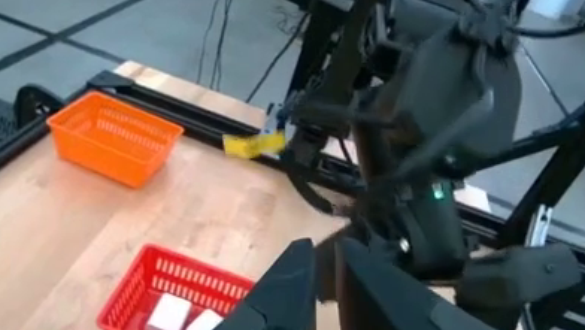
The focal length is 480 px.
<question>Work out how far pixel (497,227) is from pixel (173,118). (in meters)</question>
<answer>0.571 m or so.</answer>
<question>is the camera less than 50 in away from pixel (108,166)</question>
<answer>yes</answer>
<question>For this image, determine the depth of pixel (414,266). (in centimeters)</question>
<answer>Pixel (414,266) sits about 29.4 cm away.</answer>
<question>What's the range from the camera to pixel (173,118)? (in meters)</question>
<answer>Approximately 0.792 m.</answer>
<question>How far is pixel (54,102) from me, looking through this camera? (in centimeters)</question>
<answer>Depth: 70.7 cm.</answer>
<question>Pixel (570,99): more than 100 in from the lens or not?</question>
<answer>yes</answer>
